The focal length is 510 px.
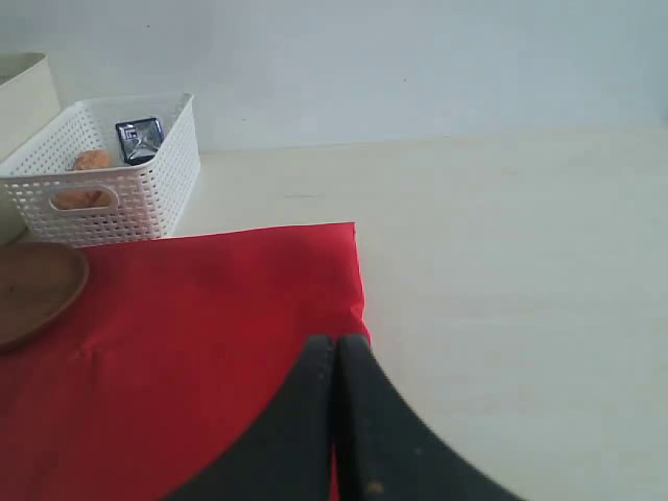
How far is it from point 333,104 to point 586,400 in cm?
45.3

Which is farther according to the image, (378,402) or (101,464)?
(101,464)

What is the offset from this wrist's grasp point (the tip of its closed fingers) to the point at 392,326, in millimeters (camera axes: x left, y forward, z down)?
(-44, 267, 39)

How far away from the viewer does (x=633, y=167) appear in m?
0.57

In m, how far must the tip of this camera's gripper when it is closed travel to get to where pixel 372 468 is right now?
0.05

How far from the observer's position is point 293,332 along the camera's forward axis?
375 mm

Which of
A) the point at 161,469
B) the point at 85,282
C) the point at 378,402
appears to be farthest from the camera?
the point at 85,282

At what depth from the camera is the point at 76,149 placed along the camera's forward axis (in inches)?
23.87

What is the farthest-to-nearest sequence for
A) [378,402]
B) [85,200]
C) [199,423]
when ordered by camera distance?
[85,200]
[199,423]
[378,402]

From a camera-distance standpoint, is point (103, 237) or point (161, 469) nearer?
point (161, 469)

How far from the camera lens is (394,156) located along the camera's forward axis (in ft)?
2.11

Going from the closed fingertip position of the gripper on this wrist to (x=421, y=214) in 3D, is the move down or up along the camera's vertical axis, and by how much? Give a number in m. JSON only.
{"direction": "up", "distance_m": 0.049}

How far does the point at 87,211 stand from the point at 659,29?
655 millimetres

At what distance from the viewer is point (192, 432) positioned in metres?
0.32

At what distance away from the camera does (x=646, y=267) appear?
0.42 meters

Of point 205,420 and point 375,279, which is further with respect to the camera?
point 375,279

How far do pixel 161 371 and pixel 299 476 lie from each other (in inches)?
12.65

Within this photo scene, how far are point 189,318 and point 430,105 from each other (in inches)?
16.40

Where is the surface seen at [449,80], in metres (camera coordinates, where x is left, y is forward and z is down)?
(-0.145, 0.640, -0.184)

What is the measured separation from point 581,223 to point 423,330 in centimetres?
21.3

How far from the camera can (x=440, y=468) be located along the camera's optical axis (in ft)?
0.22

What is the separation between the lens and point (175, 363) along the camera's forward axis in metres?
0.36

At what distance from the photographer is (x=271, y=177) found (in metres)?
0.61

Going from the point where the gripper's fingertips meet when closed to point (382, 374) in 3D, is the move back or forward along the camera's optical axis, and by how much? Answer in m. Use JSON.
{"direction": "back", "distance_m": 0.023}

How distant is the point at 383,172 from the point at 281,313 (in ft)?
0.88

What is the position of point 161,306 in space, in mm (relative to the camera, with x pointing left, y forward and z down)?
(136, 412, 61)

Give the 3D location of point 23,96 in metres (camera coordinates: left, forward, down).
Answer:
(0.320, 0.539, -0.138)
